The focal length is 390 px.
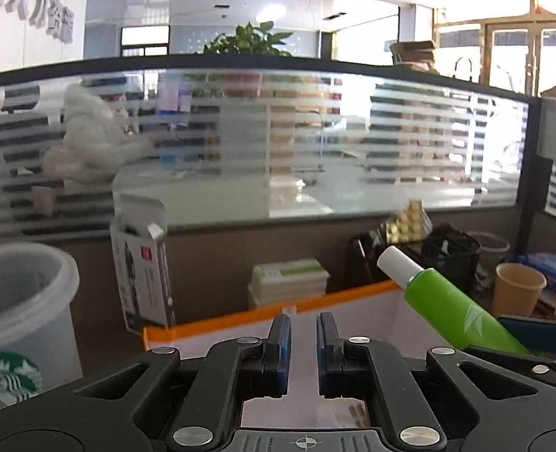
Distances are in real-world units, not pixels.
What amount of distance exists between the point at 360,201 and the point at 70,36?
4.167 meters

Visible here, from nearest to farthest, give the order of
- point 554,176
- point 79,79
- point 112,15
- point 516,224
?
point 79,79 → point 554,176 → point 516,224 → point 112,15

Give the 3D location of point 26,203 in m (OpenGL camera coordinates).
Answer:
(-0.329, 0.030, -0.426)

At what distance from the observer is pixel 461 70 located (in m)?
4.563

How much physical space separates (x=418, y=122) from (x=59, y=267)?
1.666 ft

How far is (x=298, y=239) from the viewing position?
21.32 inches

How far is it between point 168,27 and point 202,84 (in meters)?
4.910

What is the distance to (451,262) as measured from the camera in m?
0.507

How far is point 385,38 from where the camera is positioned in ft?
16.627

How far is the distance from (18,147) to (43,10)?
311.4 centimetres

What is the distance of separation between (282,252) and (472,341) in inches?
14.75

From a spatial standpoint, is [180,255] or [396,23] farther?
[396,23]

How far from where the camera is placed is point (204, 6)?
14.405 feet

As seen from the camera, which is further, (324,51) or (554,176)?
(324,51)

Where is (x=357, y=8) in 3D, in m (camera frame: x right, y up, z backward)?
(1.097, 3.158, -4.872)

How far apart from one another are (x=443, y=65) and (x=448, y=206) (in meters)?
5.274

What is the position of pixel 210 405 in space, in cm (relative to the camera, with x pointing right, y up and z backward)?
(-1.4, -3.5, -7.0)

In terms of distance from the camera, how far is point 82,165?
435mm

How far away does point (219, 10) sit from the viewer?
4.546 m

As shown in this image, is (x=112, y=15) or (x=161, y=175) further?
(x=112, y=15)

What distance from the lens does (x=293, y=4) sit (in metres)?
4.754

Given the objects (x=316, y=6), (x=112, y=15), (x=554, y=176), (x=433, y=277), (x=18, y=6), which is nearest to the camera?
(x=433, y=277)

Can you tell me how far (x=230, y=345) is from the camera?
0.099 metres
